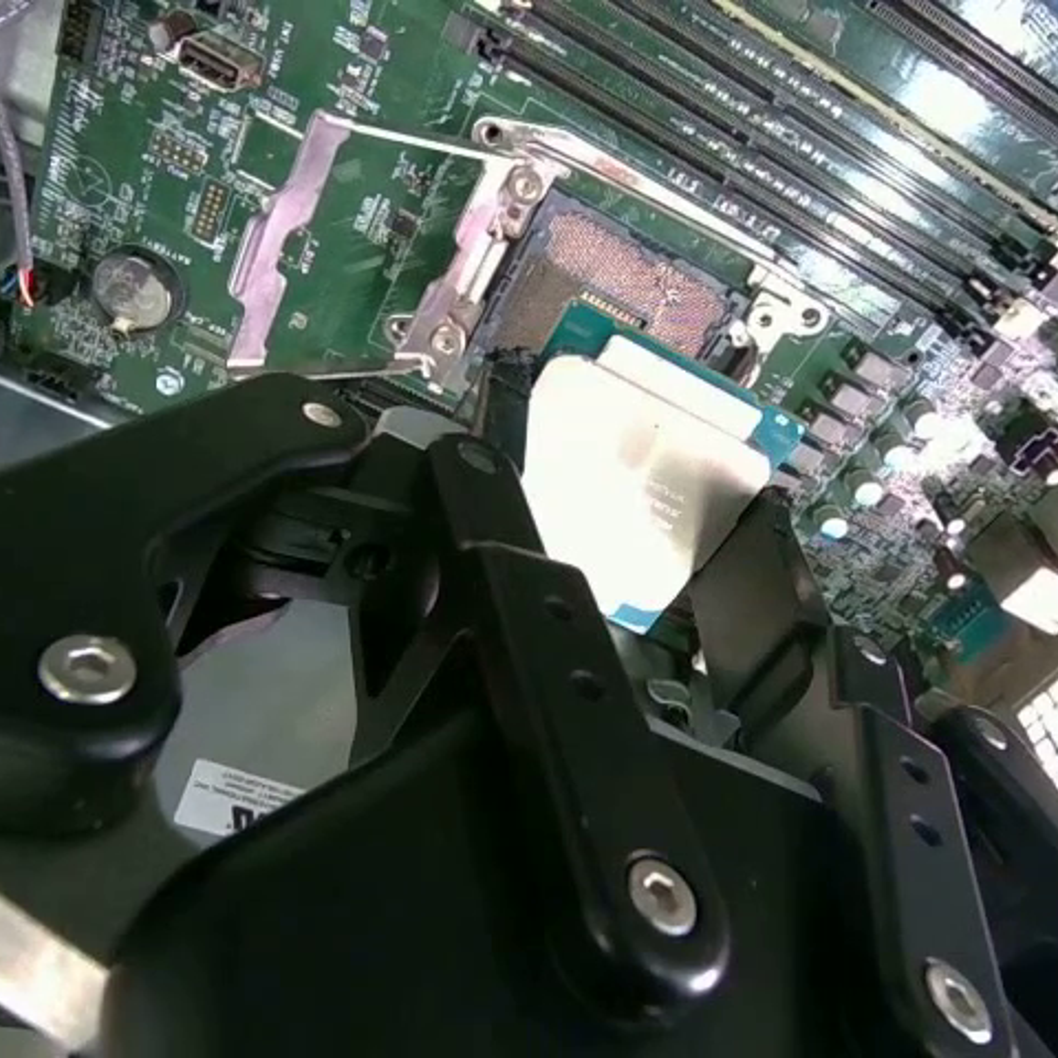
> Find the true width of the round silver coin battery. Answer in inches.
0.9
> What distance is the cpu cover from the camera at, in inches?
8.8
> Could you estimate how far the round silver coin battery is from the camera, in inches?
8.9
